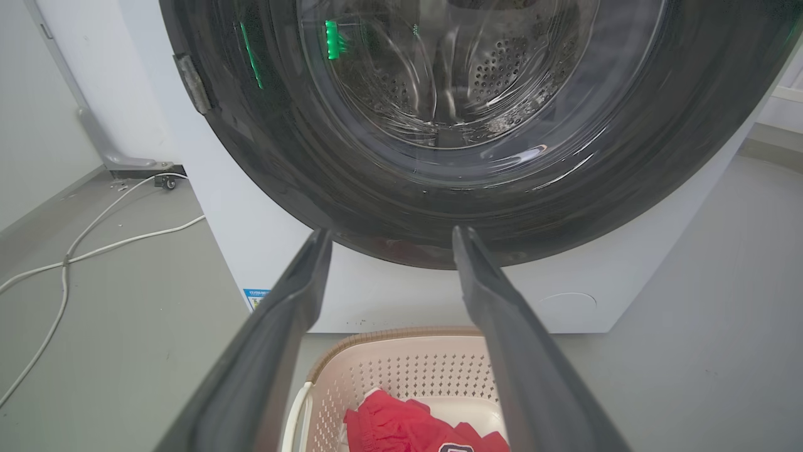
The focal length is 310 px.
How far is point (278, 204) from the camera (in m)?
0.33
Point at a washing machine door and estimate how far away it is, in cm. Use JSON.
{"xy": [351, 188], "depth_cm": 31.6}
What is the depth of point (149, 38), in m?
0.25
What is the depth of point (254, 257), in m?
0.41
